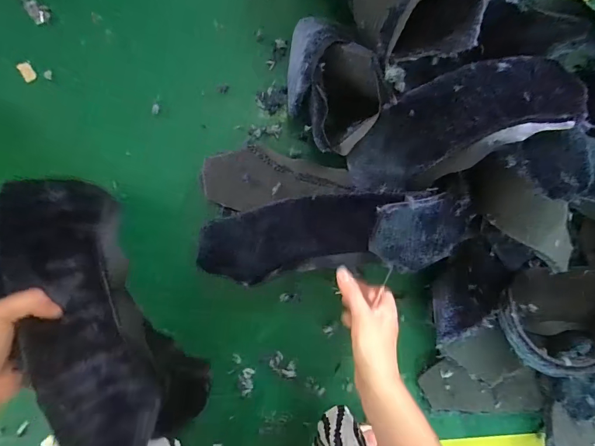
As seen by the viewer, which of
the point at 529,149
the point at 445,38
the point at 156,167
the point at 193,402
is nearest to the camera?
the point at 445,38

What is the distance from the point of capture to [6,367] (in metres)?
0.324

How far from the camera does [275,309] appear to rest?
52.7cm

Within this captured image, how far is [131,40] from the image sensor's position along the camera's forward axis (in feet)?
1.639

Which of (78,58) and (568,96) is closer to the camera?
(568,96)

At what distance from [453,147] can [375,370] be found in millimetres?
239

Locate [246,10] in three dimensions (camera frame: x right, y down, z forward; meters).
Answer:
(-0.068, -0.293, 0.507)

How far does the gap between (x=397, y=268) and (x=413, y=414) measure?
0.153 metres

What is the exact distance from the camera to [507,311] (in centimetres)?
43.3

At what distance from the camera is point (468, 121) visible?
36.1 centimetres

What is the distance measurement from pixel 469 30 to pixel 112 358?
0.442 m

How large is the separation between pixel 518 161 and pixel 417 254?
14.4 cm

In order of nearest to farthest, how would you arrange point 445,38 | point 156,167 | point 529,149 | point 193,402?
point 445,38 → point 529,149 → point 193,402 → point 156,167

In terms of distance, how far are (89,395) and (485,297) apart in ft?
1.448

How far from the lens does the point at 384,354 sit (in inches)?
13.73

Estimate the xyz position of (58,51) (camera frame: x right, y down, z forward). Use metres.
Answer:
(-0.303, -0.220, 0.489)

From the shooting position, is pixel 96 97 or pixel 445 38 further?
pixel 96 97

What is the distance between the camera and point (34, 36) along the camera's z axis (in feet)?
1.601

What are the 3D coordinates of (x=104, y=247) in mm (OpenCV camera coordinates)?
(-189, 24, 376)

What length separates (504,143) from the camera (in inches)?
13.86

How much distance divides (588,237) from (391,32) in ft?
1.414

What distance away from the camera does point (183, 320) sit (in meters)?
0.526

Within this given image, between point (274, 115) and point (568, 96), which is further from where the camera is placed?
point (274, 115)
